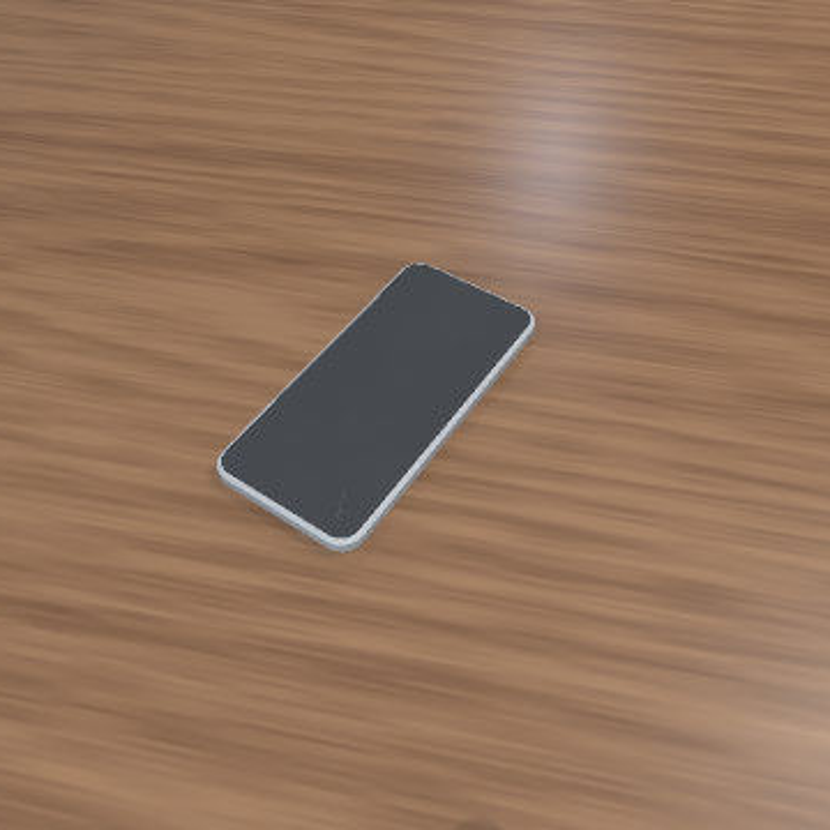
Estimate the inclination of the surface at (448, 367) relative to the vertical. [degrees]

90°.

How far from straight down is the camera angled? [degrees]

38°.

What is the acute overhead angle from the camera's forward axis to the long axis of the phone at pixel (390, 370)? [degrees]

36°.

